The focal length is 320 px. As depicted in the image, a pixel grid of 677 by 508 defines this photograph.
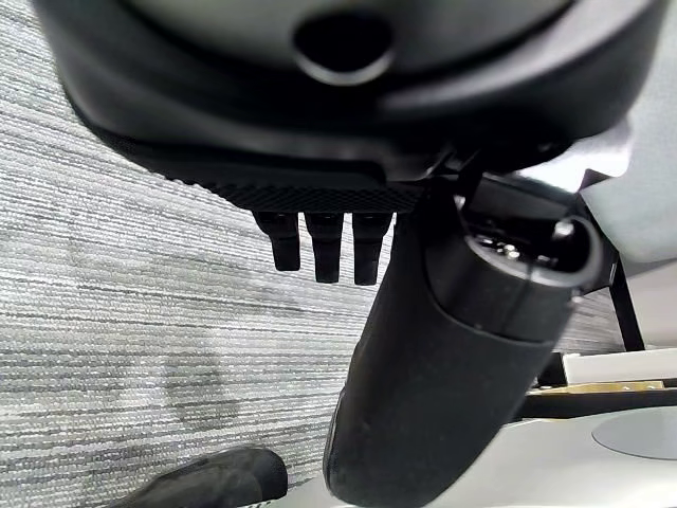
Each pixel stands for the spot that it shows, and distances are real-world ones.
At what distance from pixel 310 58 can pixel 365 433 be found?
0.078m

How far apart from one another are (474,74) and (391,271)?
38 millimetres

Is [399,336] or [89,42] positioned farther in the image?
[399,336]

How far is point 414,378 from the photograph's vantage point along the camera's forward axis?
0.067m

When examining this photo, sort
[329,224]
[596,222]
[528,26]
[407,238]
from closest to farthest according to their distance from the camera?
[528,26]
[407,238]
[329,224]
[596,222]

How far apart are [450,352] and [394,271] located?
0.065ft

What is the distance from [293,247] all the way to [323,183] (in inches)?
5.31

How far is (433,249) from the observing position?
5.9 centimetres

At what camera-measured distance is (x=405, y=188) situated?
0.067 m

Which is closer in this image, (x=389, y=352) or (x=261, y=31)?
(x=261, y=31)

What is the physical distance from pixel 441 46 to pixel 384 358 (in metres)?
0.057

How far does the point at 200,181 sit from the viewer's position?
0.213 feet

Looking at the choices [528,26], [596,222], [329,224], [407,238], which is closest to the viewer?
[528,26]

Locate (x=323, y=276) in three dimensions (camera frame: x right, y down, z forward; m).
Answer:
(-0.018, 0.006, 0.194)

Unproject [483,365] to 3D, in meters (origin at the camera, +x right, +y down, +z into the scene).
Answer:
(0.025, 0.019, 0.061)

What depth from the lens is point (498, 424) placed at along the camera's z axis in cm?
6.9

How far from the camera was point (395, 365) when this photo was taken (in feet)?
0.226

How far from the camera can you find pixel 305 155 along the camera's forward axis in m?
0.056

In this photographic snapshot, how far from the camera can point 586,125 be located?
5.1 cm

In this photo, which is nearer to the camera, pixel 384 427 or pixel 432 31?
pixel 432 31

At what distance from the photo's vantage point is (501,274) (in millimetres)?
52

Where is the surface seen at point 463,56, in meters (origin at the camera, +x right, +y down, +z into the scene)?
(0.015, -0.028, 0.043)
